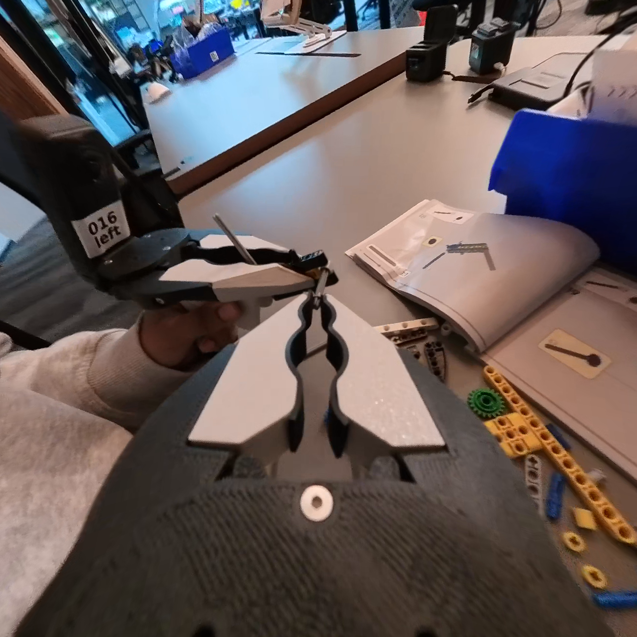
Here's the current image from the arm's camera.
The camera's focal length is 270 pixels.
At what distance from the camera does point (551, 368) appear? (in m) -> roughly 0.187 m
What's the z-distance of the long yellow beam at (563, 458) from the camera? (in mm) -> roughly 156 mm
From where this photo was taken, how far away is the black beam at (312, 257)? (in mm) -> roughly 169 mm
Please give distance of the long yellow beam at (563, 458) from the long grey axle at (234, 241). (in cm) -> roughly 23.9 cm
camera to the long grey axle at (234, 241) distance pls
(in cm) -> roughly 17.7 cm
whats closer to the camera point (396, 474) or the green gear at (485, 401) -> point (396, 474)
